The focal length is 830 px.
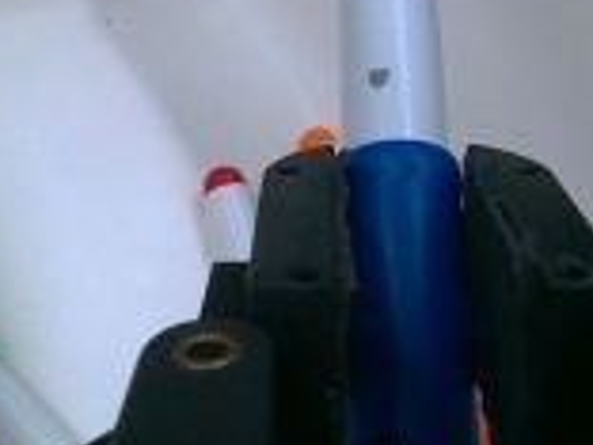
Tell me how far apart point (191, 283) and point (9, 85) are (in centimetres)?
9.8

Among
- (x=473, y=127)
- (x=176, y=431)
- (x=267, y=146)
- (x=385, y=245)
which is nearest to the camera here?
(x=176, y=431)

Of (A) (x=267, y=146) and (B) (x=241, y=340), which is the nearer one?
(B) (x=241, y=340)

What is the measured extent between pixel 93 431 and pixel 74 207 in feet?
0.24

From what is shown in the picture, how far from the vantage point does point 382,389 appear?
9.0cm

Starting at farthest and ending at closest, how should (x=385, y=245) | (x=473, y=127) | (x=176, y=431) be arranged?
(x=473, y=127) > (x=385, y=245) > (x=176, y=431)

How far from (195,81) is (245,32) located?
0.03 metres

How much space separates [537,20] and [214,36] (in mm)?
147

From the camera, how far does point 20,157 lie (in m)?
0.28

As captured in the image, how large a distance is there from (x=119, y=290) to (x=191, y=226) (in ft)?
0.10

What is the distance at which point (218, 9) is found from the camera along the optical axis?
1.025 feet

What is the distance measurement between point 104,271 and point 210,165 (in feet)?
0.17

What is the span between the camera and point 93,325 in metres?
0.26

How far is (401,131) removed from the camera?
108mm

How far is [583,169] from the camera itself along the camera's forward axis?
0.645 feet

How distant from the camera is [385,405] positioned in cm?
9.0

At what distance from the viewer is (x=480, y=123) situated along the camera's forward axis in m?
0.23

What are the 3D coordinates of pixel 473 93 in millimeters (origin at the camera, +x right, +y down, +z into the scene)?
(50, -37, 229)

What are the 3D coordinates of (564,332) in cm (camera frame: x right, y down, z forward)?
(2.4, 1.0, 7.5)

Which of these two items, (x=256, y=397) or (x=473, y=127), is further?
(x=473, y=127)

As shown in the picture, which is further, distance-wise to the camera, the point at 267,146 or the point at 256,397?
the point at 267,146

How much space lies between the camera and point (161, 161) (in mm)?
283

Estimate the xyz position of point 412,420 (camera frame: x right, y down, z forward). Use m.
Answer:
(0.012, 0.021, 0.088)
